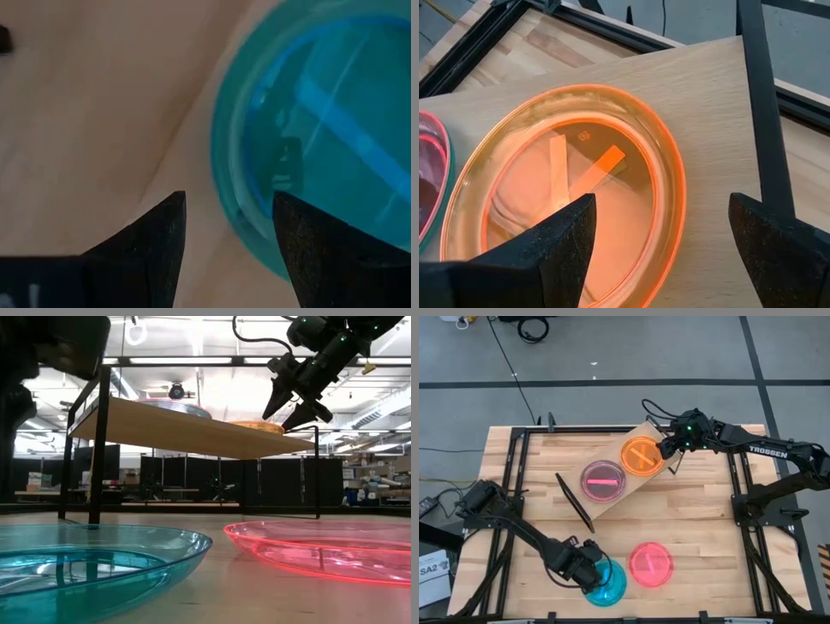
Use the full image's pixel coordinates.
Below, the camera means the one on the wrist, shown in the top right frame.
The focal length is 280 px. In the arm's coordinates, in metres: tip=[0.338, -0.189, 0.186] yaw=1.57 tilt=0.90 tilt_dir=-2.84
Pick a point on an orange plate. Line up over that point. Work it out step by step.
Orange plate: pixel (522, 179)
Where the gripper would land: (689, 226)
Error right in the picture ≈ -0.114 m
Error up in the picture ≈ 0.041 m
Picture right, in the arm's axes = (cos(yaw), sin(yaw)) = (cos(1.57), sin(1.57)) = (0.001, 1.000)
Picture up, in the arm's axes = (-sin(yaw), cos(yaw)) = (-1.000, 0.001)
Move = error right × picture right + error up × picture up = -0.114 × (0.001, 1.000) + 0.041 × (-1.000, 0.001) = (-0.041, -0.114) m
Target = tip + move = (0.338, -0.189) + (-0.041, -0.114) = (0.297, -0.303) m
Length of the move = √((-0.041)² + (-0.114)²) = 0.121 m
Lined up before the move (within 0.02 m)? 0.121 ≥ 0.02, so no
